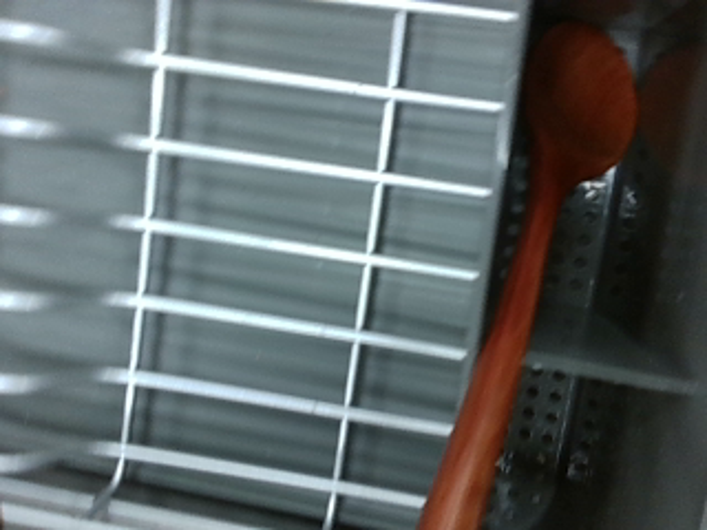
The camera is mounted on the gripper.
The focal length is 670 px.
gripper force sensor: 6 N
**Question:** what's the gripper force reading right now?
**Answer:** 6 N

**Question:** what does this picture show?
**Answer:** a wooden spoon in a dark perforated holder next to a metal wire rack.

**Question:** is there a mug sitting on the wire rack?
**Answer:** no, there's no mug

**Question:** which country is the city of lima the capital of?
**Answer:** peru

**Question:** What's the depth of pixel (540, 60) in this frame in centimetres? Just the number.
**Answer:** 21.4

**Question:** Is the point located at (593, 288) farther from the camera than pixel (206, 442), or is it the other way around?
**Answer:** pixel (206, 442)

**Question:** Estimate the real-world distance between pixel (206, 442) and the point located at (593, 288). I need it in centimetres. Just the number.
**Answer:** 16.5

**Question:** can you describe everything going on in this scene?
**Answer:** a reddish-brown wooden spoon is resting in a dark holder with small holes in its base and a divider across it. to the left is a silver wire rack over a grey ridged surface. the picture is a bit blurry and there are no dishes on the visible part of the rack.

